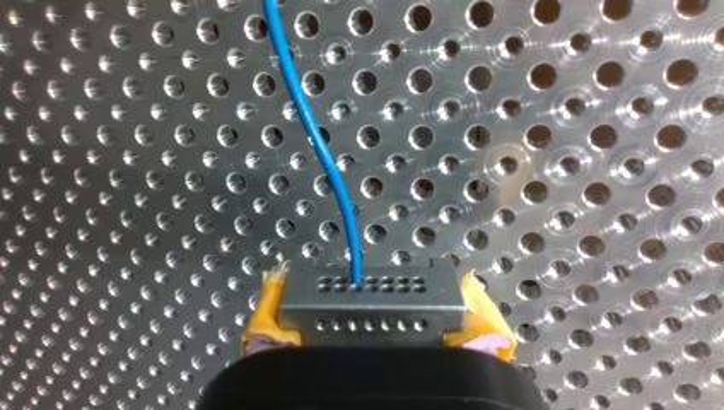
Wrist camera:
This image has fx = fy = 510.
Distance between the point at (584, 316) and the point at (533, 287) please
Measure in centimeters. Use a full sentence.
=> As the crow flies, the point at (584, 316) to the point at (533, 287) is 2.1cm.
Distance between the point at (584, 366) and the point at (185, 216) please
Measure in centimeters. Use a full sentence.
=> As the crow flies, the point at (584, 366) to the point at (185, 216) is 18.1cm.
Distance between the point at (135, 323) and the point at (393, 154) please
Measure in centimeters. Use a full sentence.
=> As the crow flies, the point at (135, 323) to the point at (393, 154) is 17.1cm.
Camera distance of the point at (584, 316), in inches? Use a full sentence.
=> The point at (584, 316) lies at roughly 7.8in from the camera.
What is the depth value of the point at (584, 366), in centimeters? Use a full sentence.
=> The range from the camera to the point at (584, 366) is 20.6cm.
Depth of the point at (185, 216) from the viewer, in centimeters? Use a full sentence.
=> From where the picture was taken, the point at (185, 216) is about 23.3cm away.
